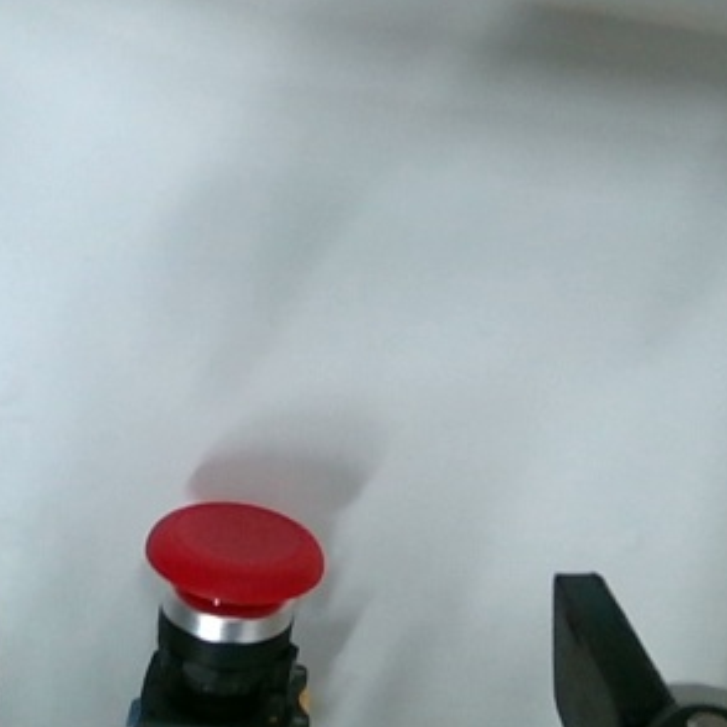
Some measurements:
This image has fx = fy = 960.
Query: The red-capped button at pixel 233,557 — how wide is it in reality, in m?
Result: 0.037 meters
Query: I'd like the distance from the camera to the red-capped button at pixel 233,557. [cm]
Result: 20.0 centimeters
